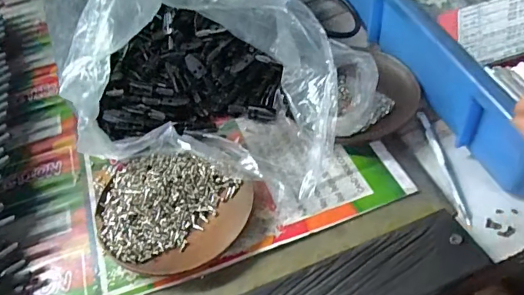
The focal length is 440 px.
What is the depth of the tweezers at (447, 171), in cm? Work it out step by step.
Opposite edges: (421, 111), (470, 225)
Physical size across the view ≈ 9.7 cm
Size in pixels = √((470 − 421)² + (225 − 111)²) = 124 px
Depth = focal length × physical size / size in pixels = 440 × 9.7 / 124 = 34.4 cm
